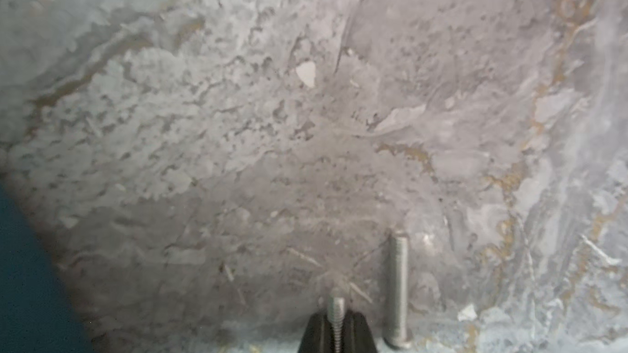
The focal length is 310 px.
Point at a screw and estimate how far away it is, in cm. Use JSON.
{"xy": [398, 335], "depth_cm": 9.8}
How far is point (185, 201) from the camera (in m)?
0.086
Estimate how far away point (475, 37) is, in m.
0.081
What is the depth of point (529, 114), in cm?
8.6
